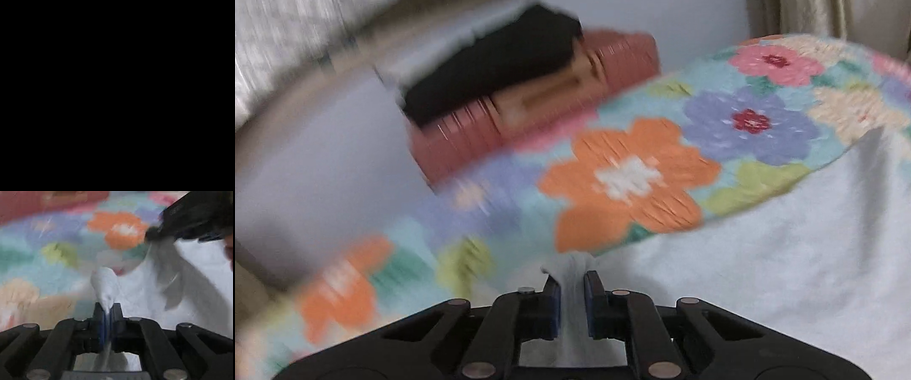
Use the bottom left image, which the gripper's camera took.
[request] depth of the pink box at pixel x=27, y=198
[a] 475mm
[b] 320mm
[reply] a
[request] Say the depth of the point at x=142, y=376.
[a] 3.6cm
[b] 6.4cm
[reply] b
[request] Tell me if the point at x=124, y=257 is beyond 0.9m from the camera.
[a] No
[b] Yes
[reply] a
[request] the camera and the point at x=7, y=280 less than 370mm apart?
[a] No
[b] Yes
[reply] b
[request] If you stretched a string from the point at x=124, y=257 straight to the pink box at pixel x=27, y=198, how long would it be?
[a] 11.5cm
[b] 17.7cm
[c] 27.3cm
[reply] c
